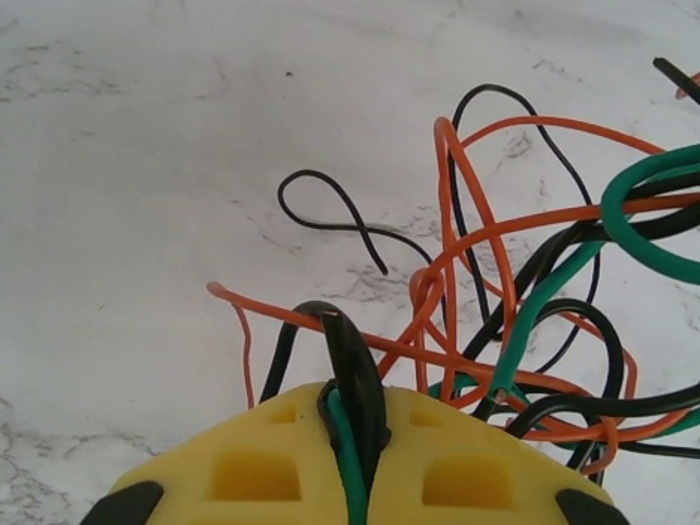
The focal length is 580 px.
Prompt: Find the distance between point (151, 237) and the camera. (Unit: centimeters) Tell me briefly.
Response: In camera coordinates, point (151, 237) has a depth of 19.3 centimetres.

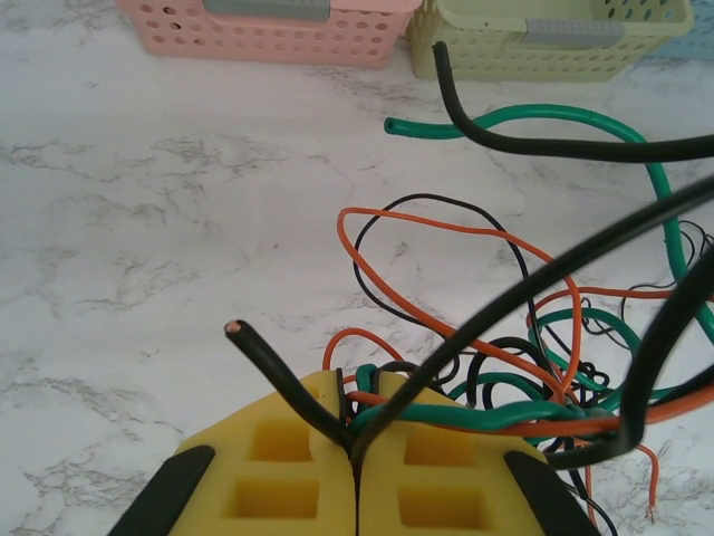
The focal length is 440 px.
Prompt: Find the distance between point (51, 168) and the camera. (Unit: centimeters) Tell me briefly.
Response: In camera coordinates, point (51, 168) has a depth of 30.9 centimetres.

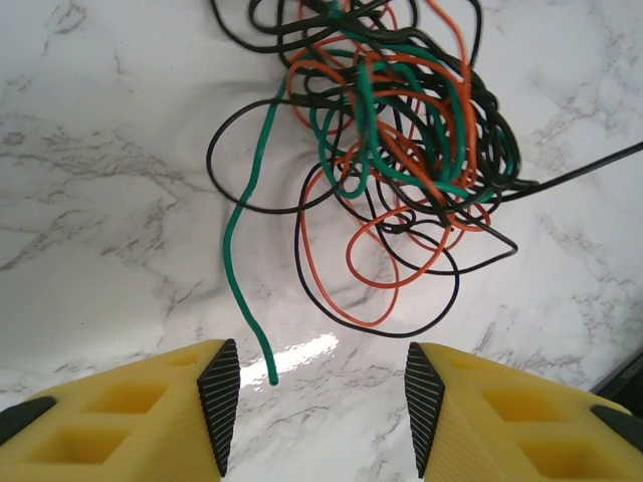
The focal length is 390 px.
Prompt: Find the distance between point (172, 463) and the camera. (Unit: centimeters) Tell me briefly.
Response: In camera coordinates, point (172, 463) has a depth of 6.1 centimetres.

